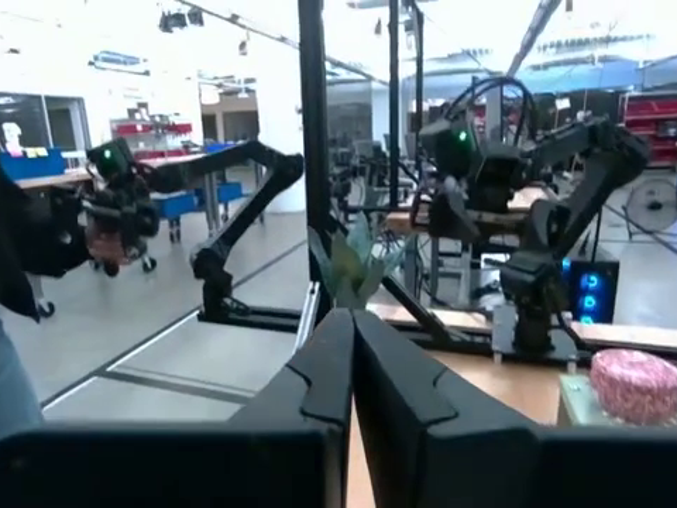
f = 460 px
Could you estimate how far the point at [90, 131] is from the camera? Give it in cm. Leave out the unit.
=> 447.4
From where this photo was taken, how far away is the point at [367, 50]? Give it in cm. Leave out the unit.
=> 457.1
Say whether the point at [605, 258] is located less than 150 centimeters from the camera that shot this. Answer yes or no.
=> No
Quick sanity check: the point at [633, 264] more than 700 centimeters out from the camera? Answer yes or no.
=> No
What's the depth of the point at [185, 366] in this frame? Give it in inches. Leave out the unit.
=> 97.6
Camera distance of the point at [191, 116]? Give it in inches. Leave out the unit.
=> 194.4
